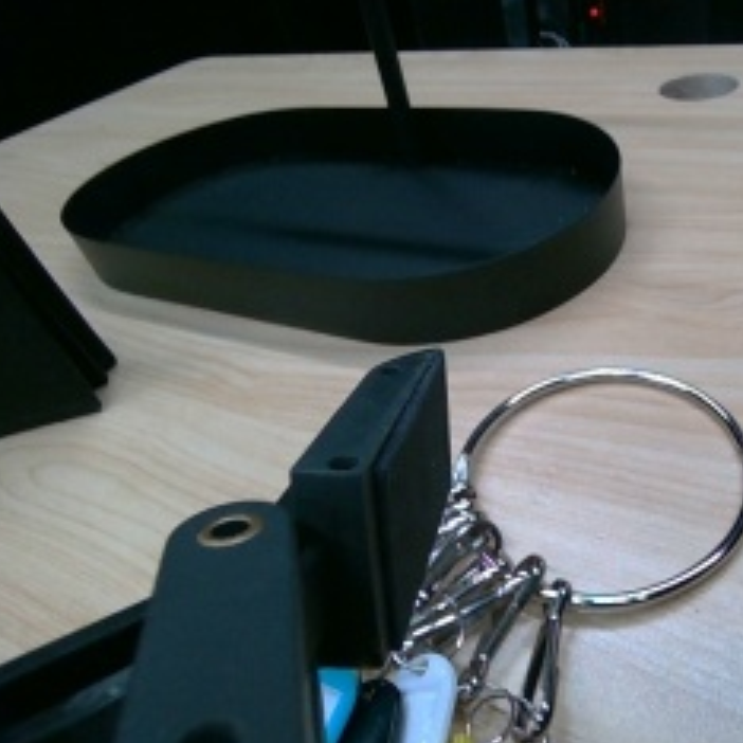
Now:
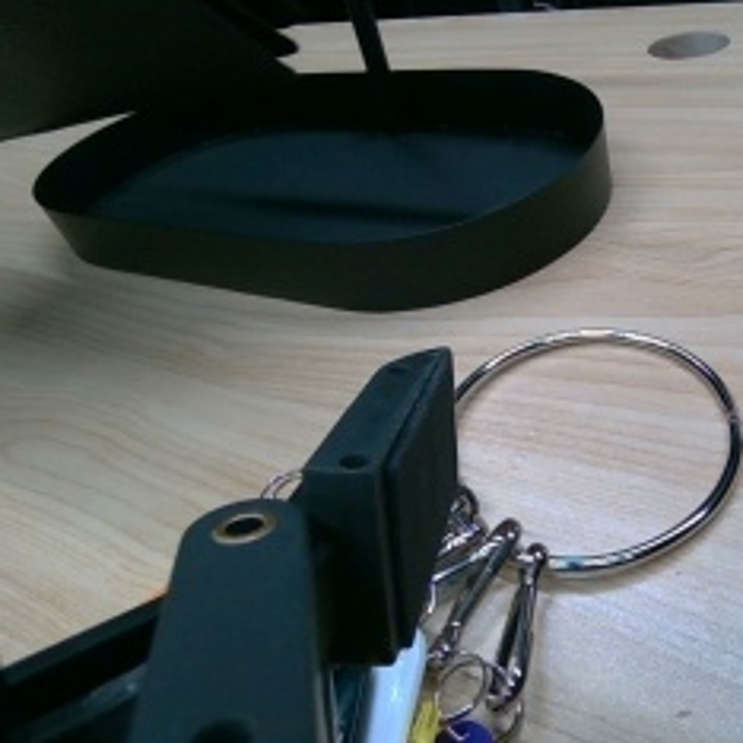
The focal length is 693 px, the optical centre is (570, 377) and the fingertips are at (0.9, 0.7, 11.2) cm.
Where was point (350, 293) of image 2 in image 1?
[371, 325]
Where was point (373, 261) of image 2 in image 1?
[397, 296]
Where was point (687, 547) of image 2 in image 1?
[705, 586]
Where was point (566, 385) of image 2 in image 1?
[585, 423]
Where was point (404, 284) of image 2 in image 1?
[425, 317]
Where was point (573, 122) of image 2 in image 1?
[589, 162]
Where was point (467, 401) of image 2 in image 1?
[489, 436]
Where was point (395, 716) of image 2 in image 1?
out of view
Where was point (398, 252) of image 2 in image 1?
[422, 288]
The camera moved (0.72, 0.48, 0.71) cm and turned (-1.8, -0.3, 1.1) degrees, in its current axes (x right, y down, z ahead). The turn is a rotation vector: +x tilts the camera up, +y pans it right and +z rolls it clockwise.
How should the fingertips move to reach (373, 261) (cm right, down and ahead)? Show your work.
Same point in image 1: (397, 296)
Lens distortion: small
Corrected for the turn = (397, 296) rotated by (1.8, 0.3, -1.1) degrees = (398, 277)
Shift in x = 398 - 373 = 25 px
Pixels from centre = 398 - 570 = -172 px
Depth = (focal length * move right - pixels from centre * move ahead) / shift = (693 * 0.72 - (-172) * 0.71) / 25 = (498.96 - (-122.12)) / 25 = 621.08 / 25 = 24.8 cm
Right of the camera = (x - centre x) * depth / focal length = (373 - 570) * 24.8 / 693 = -7.0 cm
Down from the camera = (y - centre y) * depth / focal length = (261 - 377) * 24.8 / 693 = -4.2 cm
From the fingertips = (right, down, depth) - fingertips = (-7.0, -4.2, 24.8) - (0.9, 0.7, 11.2) = (-7.9, -4.9, 13.6) cm
Between the fingers? no
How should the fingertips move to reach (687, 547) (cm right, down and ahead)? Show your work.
Same point in image 1: (705, 586)
Lens distortion: small
Corrected for the turn = (705, 586) rotated by (1.8, 0.3, -1.1) degrees = (711, 560)
Shift in x = 711 - 687 = 24 px
Pixels from centre = 711 - 570 = 141 px
Depth = (focal length * move right - pixels from centre * move ahead) / shift = (693 * 0.72 - 141 * 0.71) / 24 = (498.96 - 100.11) / 24 = 398.85 / 24 = 16.6 cm
Right of the camera = (x - centre x) * depth / focal length = (687 - 570) * 16.6 / 693 = 2.8 cm
Down from the camera = (y - centre y) * depth / focal length = (547 - 377) * 16.6 / 693 = 4.1 cm
From the fingertips = (right, down, depth) - fingertips = (2.8, 4.1, 16.6) - (0.9, 0.7, 11.2) = (1.9, 3.4, 5.4) cm
Between the fingers? no
